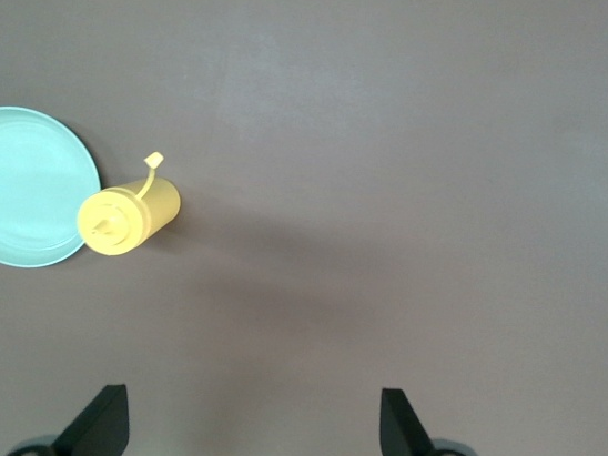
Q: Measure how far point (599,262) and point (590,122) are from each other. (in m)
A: Roughly 0.194 metres in a straight line.
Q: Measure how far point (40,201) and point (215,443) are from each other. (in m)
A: Roughly 0.424 metres in a straight line.
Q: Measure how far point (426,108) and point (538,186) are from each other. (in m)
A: Roughly 0.188 metres in a straight line.
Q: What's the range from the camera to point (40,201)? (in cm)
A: Maybe 53.7 centimetres.
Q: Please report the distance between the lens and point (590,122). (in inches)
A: Approximately 22.5 inches.
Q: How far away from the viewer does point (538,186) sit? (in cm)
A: Point (538,186) sits about 58.4 centimetres away.
